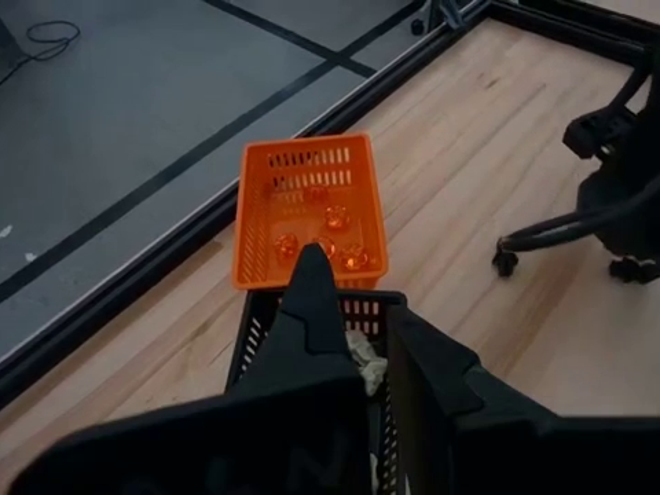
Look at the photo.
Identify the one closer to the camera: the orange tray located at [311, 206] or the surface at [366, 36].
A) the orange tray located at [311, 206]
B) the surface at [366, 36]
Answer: A
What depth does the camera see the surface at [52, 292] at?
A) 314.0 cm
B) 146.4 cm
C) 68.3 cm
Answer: B
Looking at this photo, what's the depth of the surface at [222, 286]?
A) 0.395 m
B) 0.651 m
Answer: A
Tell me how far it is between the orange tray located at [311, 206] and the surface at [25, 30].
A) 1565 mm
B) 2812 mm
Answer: B
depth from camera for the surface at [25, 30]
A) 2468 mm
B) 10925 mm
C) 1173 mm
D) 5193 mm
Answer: A
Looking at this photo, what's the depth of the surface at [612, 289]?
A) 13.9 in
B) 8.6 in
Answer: A
